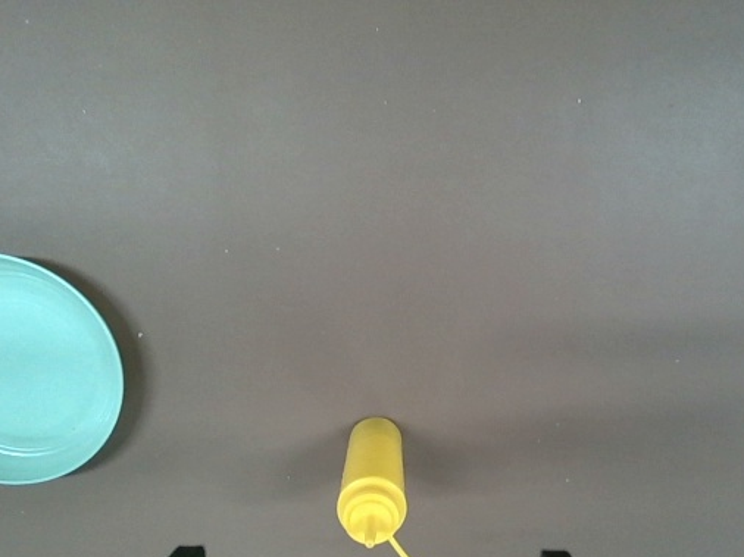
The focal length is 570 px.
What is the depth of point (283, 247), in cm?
47.9
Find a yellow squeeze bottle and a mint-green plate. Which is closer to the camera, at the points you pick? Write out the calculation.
Yellow squeeze bottle: at (371, 506), depth ≈ 37.5 cm
Mint-green plate: at (31, 360), depth ≈ 48.6 cm
Depths: 37.5 < 48.6
Closer: yellow squeeze bottle
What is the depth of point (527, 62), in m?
0.454
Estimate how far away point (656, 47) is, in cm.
45.6
